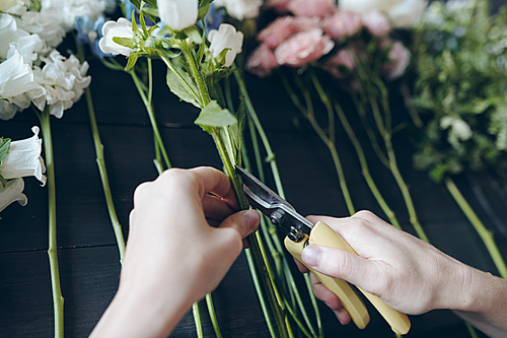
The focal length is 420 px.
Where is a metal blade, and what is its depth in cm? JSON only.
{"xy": [261, 190], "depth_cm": 31.2}
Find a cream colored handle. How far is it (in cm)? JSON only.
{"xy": [341, 244], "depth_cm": 29.8}
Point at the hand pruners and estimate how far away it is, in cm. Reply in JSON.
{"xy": [319, 238], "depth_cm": 29.6}
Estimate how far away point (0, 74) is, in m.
0.302
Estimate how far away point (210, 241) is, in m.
0.250
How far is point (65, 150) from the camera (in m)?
0.368
